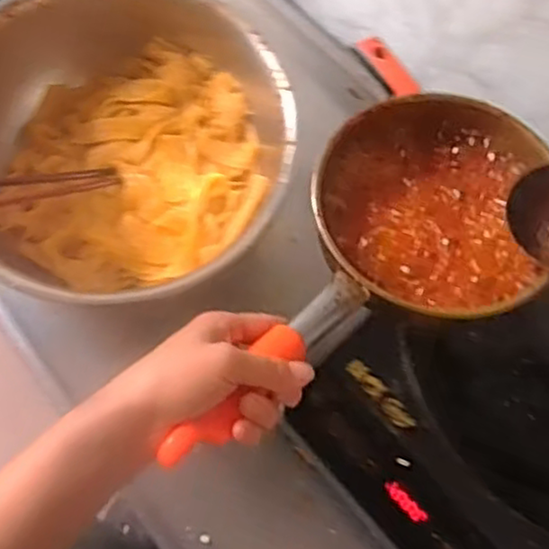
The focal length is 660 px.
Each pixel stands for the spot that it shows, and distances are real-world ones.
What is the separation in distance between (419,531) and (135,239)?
0.394 meters

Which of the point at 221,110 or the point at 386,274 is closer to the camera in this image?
the point at 386,274

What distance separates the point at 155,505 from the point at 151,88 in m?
0.464

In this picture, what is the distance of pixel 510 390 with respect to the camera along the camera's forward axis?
0.712 m

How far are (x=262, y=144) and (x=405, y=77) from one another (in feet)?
0.574

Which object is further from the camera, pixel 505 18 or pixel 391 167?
pixel 505 18

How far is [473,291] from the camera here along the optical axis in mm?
520

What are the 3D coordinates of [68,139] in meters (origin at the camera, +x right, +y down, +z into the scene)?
(-0.256, -0.167, 0.783)

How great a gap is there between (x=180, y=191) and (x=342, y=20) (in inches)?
13.34

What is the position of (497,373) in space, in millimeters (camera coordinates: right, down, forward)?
(205, 87, 716)

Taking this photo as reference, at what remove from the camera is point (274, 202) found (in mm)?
656

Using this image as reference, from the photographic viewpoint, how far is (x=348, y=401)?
0.714m

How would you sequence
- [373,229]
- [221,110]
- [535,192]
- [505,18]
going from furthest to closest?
[221,110]
[505,18]
[373,229]
[535,192]

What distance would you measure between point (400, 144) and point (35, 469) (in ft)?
1.215

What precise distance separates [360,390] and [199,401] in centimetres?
37.9

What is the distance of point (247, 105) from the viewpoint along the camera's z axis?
30.78 inches

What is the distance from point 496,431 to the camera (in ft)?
2.341

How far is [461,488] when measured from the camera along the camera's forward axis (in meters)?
0.710

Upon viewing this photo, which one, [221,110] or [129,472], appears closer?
[129,472]

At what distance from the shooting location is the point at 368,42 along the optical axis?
0.724 meters

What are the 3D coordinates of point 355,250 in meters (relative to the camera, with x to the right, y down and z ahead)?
(0.058, -0.021, 0.530)

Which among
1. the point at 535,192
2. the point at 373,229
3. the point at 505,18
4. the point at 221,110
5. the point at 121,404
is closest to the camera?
the point at 121,404

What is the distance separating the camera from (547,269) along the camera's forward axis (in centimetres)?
49.9
